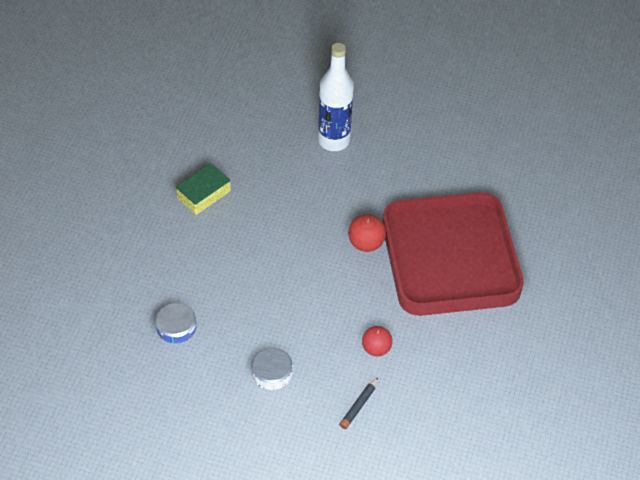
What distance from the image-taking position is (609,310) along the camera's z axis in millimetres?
2852

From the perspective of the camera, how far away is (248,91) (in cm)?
321.2

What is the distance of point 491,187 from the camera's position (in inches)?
120.07

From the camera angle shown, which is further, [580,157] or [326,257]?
[580,157]

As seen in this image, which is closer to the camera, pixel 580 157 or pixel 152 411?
pixel 152 411

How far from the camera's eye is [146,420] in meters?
2.663

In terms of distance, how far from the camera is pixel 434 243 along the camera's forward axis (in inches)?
115.95

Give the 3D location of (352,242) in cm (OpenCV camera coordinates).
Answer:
(7.1, 0.5, 289.7)

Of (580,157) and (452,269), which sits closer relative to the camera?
(452,269)

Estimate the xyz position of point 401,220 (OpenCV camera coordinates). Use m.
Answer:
(0.184, -0.044, 2.982)

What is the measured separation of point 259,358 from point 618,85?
1.190 meters

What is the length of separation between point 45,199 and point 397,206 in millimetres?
796

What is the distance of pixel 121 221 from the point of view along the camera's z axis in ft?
9.724

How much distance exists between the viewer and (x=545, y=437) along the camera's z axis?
2.663 metres

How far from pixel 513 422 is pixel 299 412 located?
1.424 feet

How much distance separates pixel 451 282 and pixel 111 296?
28.97 inches

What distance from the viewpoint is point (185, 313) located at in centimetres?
277.8

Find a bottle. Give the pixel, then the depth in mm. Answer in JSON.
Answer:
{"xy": [335, 103], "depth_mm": 2973}
